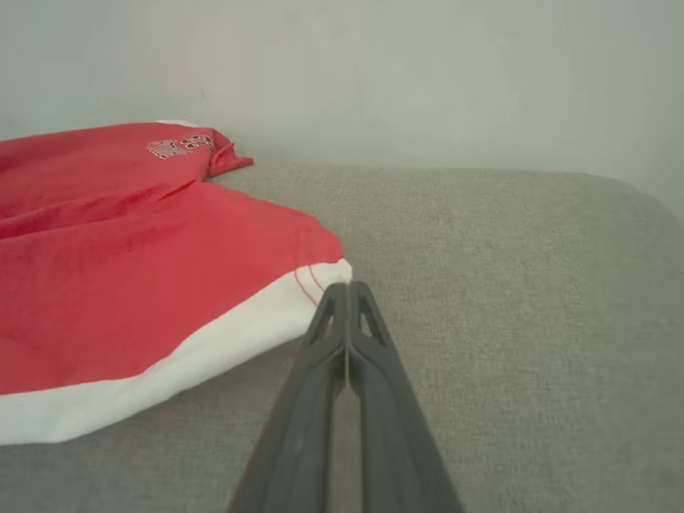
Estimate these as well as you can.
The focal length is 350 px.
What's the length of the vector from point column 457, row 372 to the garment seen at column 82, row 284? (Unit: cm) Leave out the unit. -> 22
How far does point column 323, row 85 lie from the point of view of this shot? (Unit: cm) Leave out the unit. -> 40
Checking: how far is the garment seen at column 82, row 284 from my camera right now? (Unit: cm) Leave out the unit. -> 21
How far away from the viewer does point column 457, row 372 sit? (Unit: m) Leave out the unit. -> 0.18
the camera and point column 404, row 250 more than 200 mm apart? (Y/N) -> Y
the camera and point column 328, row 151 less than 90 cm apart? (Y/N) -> Y
